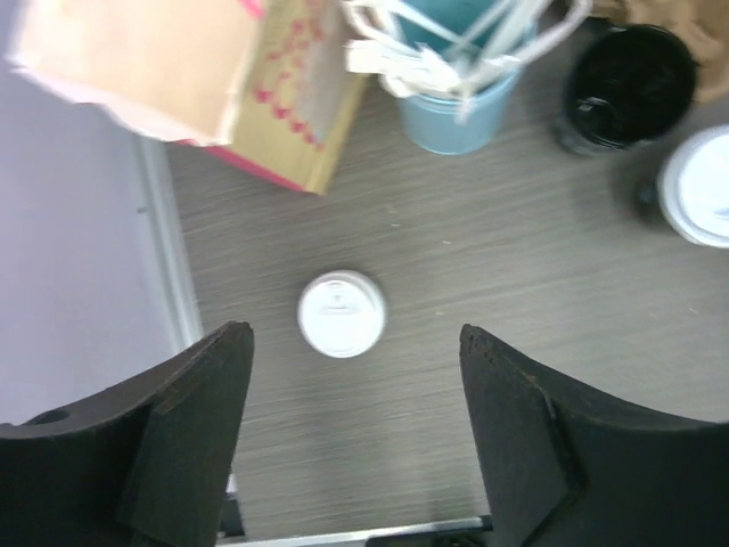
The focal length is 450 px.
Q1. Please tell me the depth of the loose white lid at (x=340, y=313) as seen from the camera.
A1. I'd estimate 45.5 cm.

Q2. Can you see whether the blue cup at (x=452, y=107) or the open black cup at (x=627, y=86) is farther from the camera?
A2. The open black cup lies farther out.

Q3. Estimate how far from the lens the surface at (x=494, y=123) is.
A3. Close to 41.0 cm.

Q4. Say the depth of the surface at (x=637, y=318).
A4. Maybe 43.0 cm.

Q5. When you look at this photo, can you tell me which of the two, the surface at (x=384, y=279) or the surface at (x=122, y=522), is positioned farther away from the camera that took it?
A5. Farther: the surface at (x=384, y=279)

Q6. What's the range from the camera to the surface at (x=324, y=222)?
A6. 48.4 cm, roughly.

